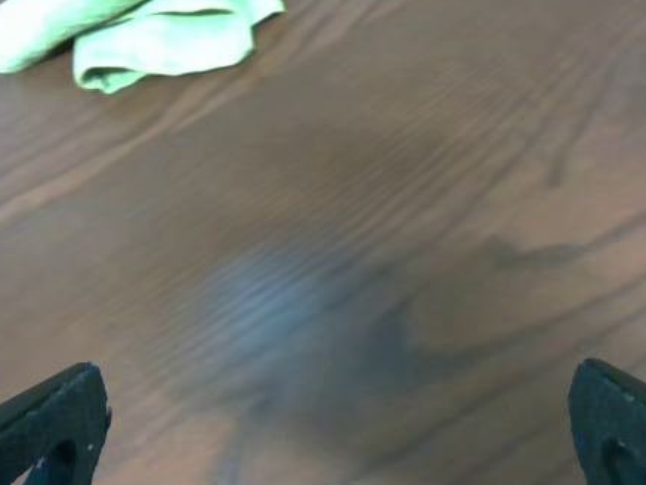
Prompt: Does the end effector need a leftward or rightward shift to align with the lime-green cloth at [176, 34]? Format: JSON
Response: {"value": "left"}

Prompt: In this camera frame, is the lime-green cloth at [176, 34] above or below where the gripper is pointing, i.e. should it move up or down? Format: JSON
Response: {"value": "up"}

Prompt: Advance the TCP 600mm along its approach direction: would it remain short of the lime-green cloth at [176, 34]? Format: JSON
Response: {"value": false}

